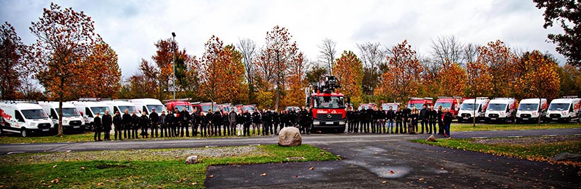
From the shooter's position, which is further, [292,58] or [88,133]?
[292,58]

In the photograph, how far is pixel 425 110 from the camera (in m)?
22.7

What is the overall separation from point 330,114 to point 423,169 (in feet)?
44.4

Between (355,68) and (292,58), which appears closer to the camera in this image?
(292,58)

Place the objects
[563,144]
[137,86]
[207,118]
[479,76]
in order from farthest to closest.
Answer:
1. [137,86]
2. [479,76]
3. [207,118]
4. [563,144]

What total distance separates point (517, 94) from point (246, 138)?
36463 millimetres

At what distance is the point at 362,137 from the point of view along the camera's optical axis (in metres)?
20.7

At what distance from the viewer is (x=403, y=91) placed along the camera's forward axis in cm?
4234

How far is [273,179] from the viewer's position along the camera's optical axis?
9.15 meters

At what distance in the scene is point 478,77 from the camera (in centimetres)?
4060

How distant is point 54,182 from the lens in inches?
347

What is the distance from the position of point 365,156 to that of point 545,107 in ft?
103

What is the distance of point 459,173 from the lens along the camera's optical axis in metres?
9.73

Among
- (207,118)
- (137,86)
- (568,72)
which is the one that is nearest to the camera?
(207,118)

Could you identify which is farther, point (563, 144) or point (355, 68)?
point (355, 68)

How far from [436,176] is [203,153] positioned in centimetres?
782

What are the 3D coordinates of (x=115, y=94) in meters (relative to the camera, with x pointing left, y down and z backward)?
(20.24, 0.00, -45.49)

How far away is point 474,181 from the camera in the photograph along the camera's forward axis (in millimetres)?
8733

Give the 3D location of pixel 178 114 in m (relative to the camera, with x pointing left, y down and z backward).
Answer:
(6.48, 1.17, -22.80)

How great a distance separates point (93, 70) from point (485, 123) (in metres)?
31.3

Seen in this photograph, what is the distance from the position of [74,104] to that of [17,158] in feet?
63.6

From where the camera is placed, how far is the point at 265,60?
4716cm

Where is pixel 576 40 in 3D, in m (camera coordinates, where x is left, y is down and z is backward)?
(-8.68, -1.63, -11.90)
